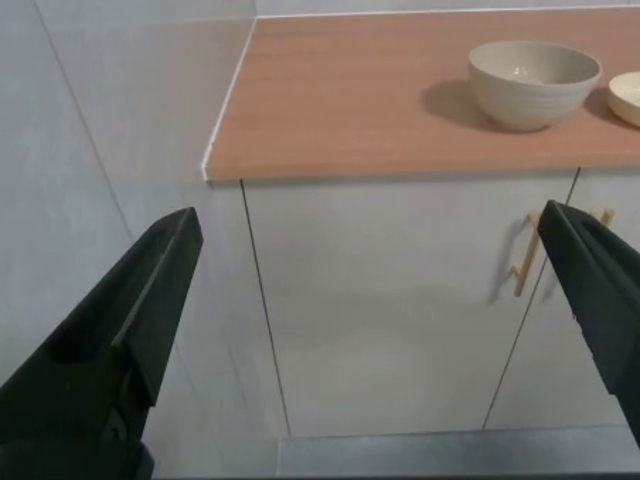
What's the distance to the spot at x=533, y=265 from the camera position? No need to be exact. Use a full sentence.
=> The distance from the camera to the spot at x=533, y=265 is 59 cm.
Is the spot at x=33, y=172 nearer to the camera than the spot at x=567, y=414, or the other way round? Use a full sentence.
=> Measured from the camera, the closer of the spot at x=567, y=414 and the spot at x=33, y=172 is the spot at x=33, y=172.
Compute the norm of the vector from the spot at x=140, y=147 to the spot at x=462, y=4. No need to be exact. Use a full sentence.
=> The 3D distance between the spot at x=140, y=147 and the spot at x=462, y=4 comes to 81 cm.
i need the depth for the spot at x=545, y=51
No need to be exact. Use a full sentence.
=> Relative to the camera, the spot at x=545, y=51 sits at a depth of 55 cm.
